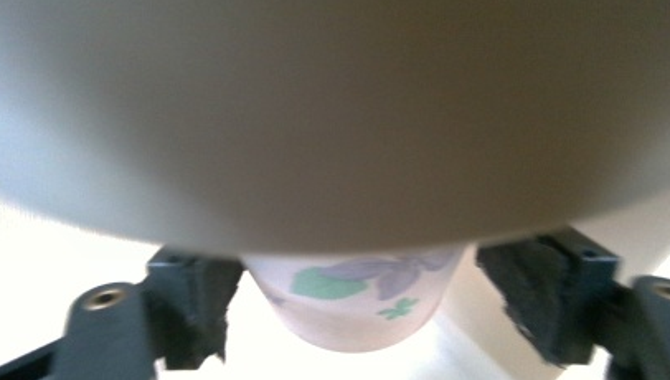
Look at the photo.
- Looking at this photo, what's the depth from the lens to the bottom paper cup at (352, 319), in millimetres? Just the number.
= 78
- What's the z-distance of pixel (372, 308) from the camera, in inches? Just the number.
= 3
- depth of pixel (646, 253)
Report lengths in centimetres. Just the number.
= 22
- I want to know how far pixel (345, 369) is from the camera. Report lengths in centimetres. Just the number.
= 18
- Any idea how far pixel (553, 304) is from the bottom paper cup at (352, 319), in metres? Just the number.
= 0.04
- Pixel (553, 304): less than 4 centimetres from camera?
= No.
